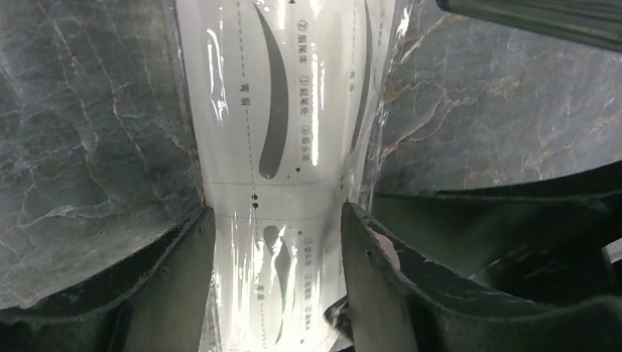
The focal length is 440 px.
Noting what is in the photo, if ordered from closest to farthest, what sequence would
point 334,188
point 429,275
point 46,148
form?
point 429,275, point 46,148, point 334,188

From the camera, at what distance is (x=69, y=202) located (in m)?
0.12

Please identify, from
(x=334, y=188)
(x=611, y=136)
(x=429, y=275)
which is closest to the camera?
(x=429, y=275)

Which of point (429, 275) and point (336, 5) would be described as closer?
point (429, 275)

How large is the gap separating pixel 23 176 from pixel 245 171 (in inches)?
2.51

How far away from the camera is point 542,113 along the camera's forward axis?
0.804 ft

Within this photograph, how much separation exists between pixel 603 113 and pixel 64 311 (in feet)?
1.04

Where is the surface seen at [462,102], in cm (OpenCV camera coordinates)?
(6.8, -3.4, 20.2)

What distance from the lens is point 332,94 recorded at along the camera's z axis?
0.14m

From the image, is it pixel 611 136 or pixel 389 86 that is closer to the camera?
pixel 389 86

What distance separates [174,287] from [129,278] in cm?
1.5

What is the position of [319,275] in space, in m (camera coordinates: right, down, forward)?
(0.003, 0.038, 0.171)

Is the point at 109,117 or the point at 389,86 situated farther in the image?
the point at 389,86

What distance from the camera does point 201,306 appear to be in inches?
5.07

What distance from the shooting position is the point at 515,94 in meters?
0.22

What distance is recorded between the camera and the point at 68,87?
109mm

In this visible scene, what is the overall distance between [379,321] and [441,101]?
12.5cm

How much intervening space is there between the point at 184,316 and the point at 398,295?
55 mm

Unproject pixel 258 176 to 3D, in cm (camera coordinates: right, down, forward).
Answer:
(-1.8, 0.0, 14.4)

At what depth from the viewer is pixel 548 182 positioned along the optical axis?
6.78 inches

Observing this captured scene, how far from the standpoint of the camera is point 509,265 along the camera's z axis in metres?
0.18

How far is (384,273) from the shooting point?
9.0 cm

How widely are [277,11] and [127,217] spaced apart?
3.05 inches
